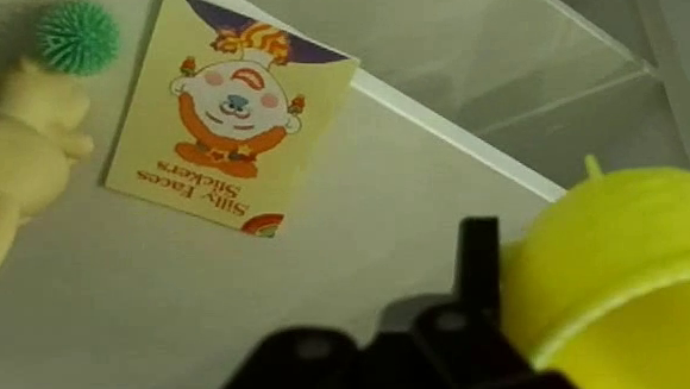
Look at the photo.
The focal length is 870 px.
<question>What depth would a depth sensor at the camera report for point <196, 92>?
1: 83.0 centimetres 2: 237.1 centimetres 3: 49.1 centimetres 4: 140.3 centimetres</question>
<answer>3</answer>
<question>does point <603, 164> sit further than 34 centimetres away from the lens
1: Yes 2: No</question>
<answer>1</answer>
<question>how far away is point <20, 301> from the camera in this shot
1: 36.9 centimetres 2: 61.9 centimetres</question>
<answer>2</answer>
